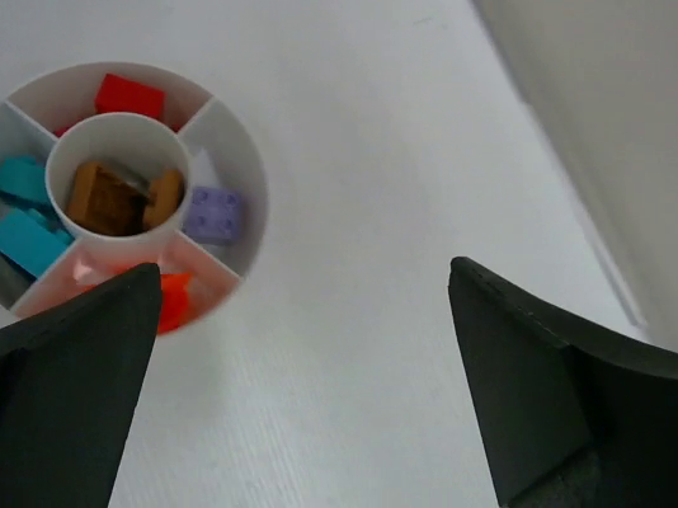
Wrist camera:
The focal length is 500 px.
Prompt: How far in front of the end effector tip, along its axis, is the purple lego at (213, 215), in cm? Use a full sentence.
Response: The forward offset of the purple lego at (213, 215) from the gripper's fingertips along the gripper's axis is 9.4cm.

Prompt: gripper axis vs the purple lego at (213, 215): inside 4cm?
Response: nope

